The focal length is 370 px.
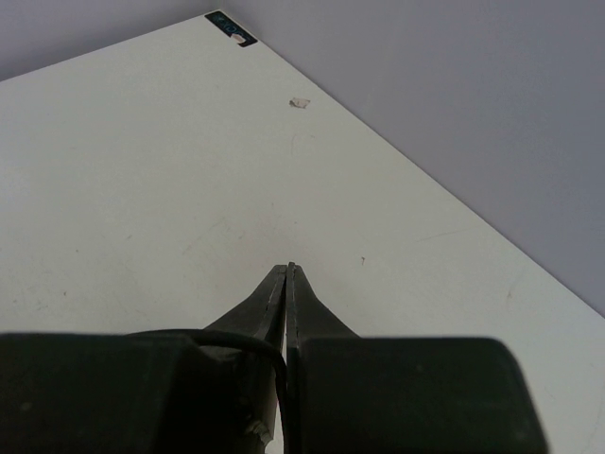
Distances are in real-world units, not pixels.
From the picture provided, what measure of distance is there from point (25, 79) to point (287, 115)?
0.367m

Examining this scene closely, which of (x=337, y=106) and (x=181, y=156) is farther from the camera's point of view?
(x=337, y=106)

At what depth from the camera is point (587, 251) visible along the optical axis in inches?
15.93

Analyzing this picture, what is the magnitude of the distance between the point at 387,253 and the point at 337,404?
416mm

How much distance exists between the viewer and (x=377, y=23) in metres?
0.445

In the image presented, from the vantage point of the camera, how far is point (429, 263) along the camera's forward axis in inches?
17.09

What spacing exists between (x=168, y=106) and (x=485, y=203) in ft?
1.465

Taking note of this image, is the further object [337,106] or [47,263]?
[337,106]

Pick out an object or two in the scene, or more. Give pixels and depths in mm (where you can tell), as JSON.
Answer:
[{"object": "cable", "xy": [269, 349]}, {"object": "small white scrap", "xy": [301, 100], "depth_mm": 557}]

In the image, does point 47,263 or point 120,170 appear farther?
point 120,170

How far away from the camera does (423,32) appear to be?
0.410 m

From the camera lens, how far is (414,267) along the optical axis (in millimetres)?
429

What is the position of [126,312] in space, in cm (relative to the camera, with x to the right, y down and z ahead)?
(-17.4, 7.9, 36.1)

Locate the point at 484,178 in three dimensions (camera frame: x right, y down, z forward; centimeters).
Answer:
(22.3, -6.7, 45.2)

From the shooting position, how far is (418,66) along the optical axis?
0.438 m

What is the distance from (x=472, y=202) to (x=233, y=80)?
38.9 cm

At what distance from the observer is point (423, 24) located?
15.94 inches

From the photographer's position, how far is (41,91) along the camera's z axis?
0.501 metres
